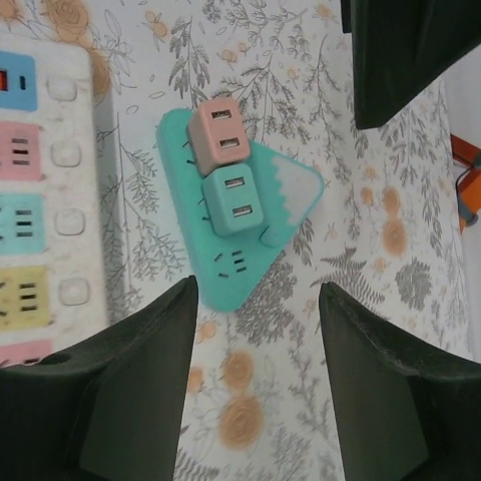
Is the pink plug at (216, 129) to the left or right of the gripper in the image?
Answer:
left
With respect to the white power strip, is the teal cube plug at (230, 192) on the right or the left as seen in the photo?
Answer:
right
